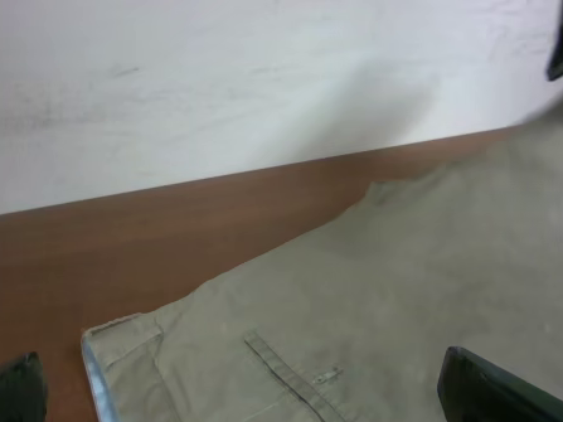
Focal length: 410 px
distance, fingertips to the fabric @ (484, 257):
37.5 centimetres
